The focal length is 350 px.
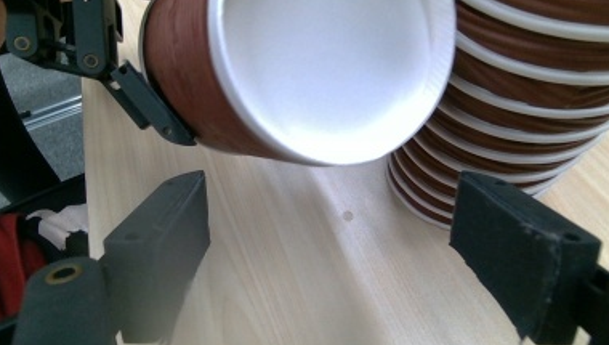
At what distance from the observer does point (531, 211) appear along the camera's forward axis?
0.078m

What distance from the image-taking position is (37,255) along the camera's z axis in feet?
0.889

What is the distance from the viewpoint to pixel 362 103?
0.086 m

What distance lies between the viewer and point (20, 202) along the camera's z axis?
38.9cm

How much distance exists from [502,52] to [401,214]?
116mm

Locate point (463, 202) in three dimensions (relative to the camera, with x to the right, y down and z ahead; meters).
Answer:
(0.043, 0.008, 0.095)

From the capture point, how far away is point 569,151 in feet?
0.450

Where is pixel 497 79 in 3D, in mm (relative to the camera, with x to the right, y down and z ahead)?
(65, -31, 117)

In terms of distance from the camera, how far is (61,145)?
99.8 centimetres

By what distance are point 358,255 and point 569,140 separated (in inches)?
4.38

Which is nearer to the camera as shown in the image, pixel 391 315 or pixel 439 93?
pixel 439 93

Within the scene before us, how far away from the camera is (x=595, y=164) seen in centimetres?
21.9

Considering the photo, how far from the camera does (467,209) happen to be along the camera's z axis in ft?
0.308

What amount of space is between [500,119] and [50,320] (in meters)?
0.140

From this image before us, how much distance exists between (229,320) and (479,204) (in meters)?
0.140

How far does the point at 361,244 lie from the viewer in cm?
19.8

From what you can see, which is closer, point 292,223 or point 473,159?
point 473,159

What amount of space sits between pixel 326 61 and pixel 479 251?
6.1 cm

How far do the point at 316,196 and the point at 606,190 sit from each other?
0.172 m

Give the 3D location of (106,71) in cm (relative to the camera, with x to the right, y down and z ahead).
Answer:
(-7.3, -3.7, 12.7)

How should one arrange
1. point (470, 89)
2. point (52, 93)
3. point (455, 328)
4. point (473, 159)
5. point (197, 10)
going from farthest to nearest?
point (52, 93) > point (455, 328) > point (473, 159) > point (470, 89) > point (197, 10)

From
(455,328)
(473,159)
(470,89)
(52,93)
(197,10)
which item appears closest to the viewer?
(197,10)
